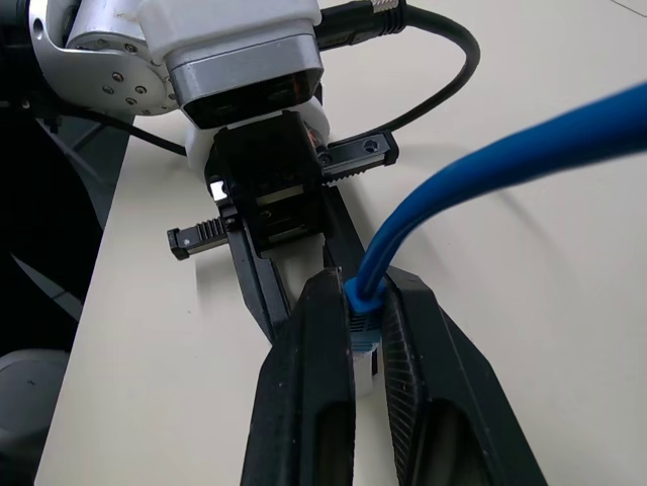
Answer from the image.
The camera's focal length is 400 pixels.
The surface at (x=183, y=324) is at a depth of 190mm.
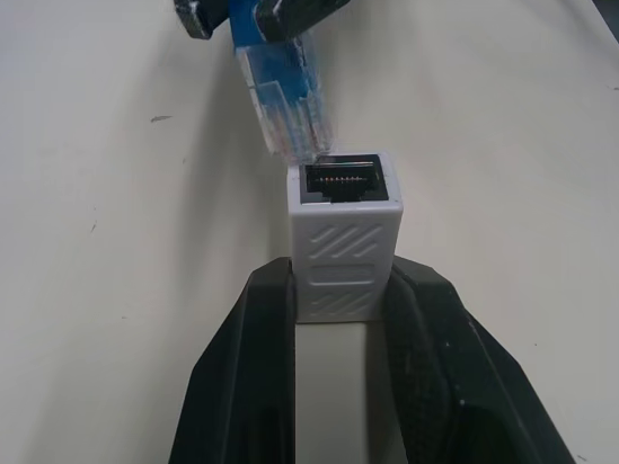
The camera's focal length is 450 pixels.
The surface at (x=223, y=382) is at a depth of 63mm.
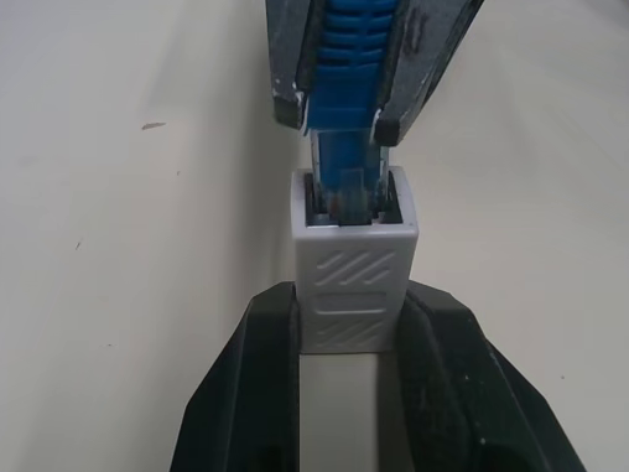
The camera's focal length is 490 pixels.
The surface at (x=140, y=86) is at a depth of 163mm.
